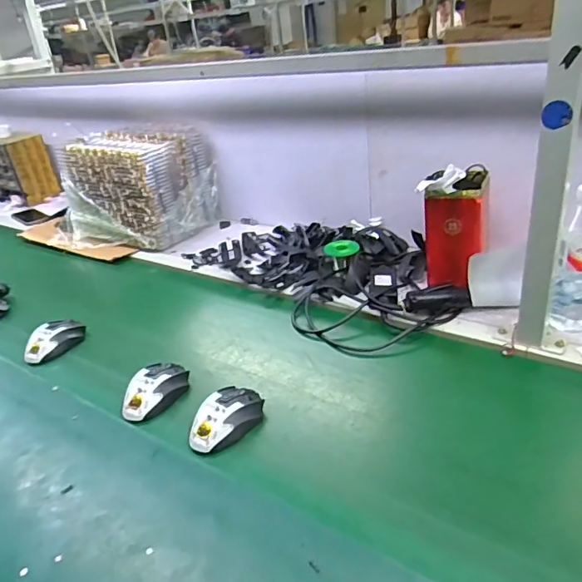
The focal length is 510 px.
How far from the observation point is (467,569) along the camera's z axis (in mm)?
493

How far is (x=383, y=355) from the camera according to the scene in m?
0.789

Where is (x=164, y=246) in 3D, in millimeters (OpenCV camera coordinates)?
(-305, -107, 1218)

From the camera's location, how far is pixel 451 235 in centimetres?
85.5

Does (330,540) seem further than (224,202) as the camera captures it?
No

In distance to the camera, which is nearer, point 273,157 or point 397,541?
point 397,541

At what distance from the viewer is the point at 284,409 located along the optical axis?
718mm

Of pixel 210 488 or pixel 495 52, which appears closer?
pixel 210 488

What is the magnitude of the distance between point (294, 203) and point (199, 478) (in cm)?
78.4

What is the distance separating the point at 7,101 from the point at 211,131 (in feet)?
3.000

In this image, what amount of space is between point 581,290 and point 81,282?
1013 mm

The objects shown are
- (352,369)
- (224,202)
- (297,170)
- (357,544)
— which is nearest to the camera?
(357,544)

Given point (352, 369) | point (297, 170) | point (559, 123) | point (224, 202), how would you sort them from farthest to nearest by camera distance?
point (224, 202) → point (297, 170) → point (352, 369) → point (559, 123)

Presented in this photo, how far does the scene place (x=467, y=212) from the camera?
2.708 ft

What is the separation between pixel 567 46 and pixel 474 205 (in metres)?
0.294

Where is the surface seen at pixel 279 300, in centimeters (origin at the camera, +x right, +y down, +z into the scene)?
(-2.2, 1.9, 100.7)

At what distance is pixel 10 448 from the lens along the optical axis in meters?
0.694

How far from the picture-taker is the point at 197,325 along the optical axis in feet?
3.119

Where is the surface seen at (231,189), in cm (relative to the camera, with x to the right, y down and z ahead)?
(-15.7, -26.8, 134.1)

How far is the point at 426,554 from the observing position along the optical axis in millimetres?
503

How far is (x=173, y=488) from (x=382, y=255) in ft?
2.004

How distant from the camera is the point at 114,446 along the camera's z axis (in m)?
0.676

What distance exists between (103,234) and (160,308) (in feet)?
1.109
